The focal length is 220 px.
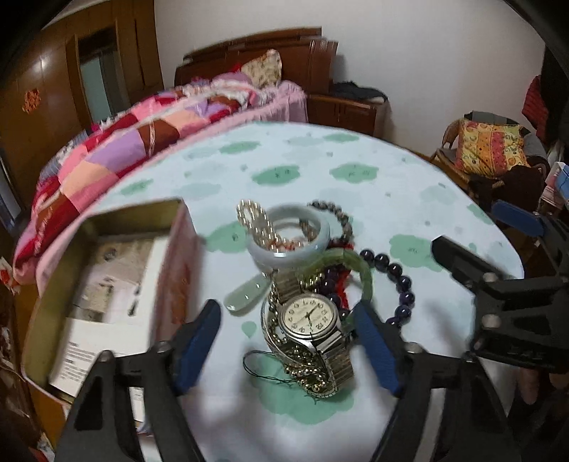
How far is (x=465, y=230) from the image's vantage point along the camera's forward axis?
0.198m

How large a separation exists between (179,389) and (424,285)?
7.56 inches

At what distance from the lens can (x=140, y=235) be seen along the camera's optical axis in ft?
0.705

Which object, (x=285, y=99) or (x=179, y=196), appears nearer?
(x=179, y=196)

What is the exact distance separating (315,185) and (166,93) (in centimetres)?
151.7

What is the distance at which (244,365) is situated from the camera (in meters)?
0.133

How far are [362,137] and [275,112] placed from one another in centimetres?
105.5

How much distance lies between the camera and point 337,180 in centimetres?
27.5

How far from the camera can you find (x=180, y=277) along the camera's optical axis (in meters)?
0.159

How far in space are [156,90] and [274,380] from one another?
3884 millimetres

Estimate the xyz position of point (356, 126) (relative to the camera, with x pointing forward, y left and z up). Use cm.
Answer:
(133.7, -49.5, 84.2)

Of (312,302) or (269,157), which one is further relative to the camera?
(269,157)

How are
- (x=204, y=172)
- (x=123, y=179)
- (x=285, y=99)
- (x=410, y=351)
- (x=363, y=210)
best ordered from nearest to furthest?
(x=410, y=351), (x=363, y=210), (x=204, y=172), (x=123, y=179), (x=285, y=99)

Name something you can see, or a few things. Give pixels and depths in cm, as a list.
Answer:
- wristwatch (308, 317): 12.5 cm

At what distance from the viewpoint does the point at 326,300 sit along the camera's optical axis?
0.133 metres

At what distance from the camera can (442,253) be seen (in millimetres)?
110

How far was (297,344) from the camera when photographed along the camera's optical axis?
4.82 inches

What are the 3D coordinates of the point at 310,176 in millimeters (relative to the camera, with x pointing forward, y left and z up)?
(284, -32, 93)
